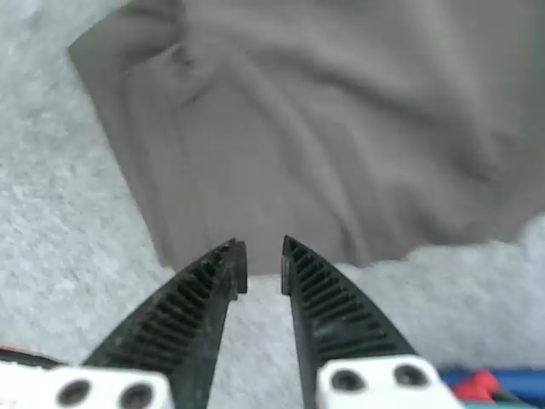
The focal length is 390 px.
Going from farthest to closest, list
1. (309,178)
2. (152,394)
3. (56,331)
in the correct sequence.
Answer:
1. (56,331)
2. (309,178)
3. (152,394)

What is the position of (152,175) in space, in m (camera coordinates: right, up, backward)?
(-0.055, 0.012, -0.184)

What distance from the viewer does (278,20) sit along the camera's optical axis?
15.2 centimetres

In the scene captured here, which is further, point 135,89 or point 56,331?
point 56,331

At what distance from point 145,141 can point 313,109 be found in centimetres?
7.7

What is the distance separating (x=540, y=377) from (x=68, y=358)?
28.6 cm

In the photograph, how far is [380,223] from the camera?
0.192 meters

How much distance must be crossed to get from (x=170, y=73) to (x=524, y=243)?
0.621 feet

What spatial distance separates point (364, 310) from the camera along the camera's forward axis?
0.095 m

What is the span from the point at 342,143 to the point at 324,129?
0.011 meters

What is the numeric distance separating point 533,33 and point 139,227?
194mm

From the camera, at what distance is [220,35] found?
6.10 inches

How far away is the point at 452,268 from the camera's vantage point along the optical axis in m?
0.203

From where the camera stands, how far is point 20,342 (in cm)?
23.7

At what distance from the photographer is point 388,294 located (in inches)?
8.34

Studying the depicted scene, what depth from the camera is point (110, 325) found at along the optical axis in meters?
0.227

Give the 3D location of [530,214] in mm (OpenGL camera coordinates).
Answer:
(128, -7, -189)

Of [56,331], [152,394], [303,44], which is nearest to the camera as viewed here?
[152,394]

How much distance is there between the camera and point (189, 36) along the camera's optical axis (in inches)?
6.12

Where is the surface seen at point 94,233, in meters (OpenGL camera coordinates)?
(-0.089, -0.017, -0.199)

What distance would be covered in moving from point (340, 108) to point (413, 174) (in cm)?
4.7

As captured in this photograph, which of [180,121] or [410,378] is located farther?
[180,121]

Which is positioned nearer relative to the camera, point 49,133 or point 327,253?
point 49,133
